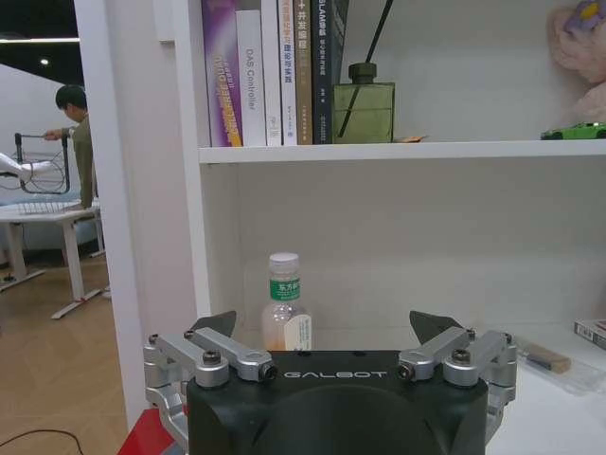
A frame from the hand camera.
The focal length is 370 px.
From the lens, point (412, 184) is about 27 inches away.
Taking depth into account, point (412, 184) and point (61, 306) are 121 inches apart.
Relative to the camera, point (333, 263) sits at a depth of 28 inches.
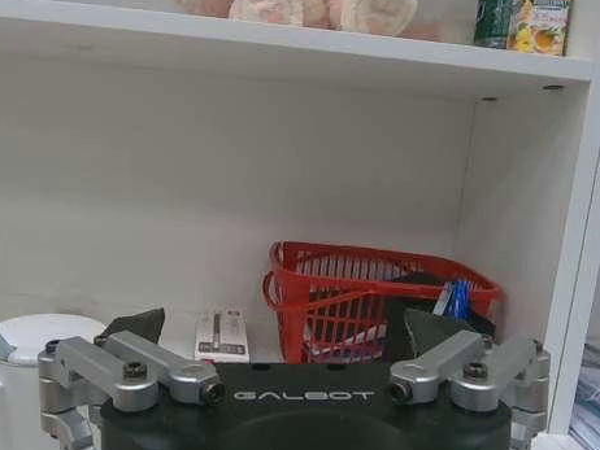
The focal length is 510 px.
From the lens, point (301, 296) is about 21 inches away.
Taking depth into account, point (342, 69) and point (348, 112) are 6 inches apart.
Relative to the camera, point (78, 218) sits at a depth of 26 inches.
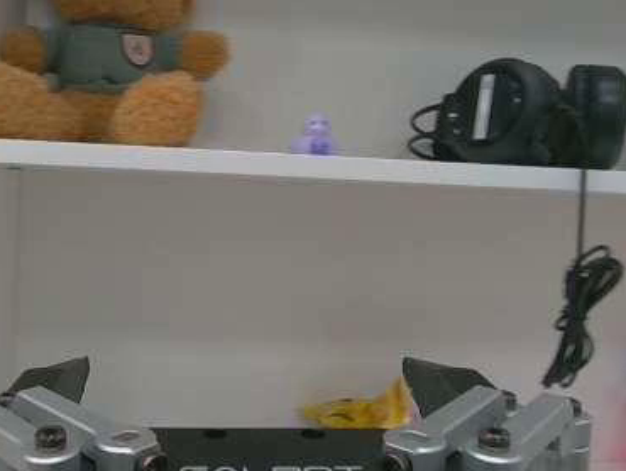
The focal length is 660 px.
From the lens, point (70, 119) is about 22 inches away.
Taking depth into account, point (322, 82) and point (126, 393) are 17 inches apart.
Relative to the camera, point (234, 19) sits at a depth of 29 inches.
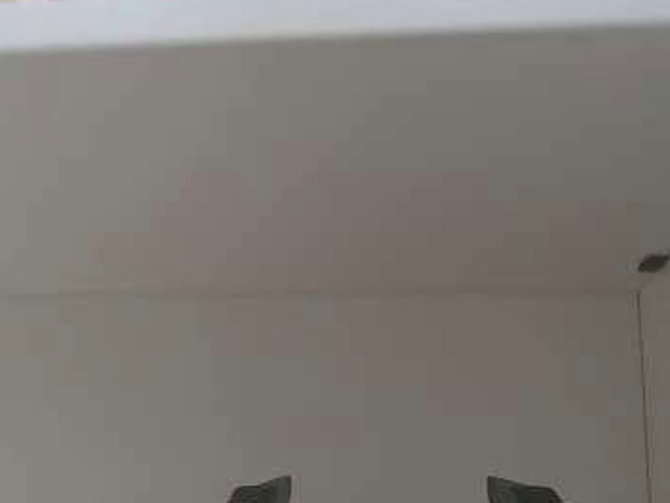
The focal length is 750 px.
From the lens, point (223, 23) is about 9 inches away.
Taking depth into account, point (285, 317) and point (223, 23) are 10 inches apart.
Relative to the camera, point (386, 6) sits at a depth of 8 inches.
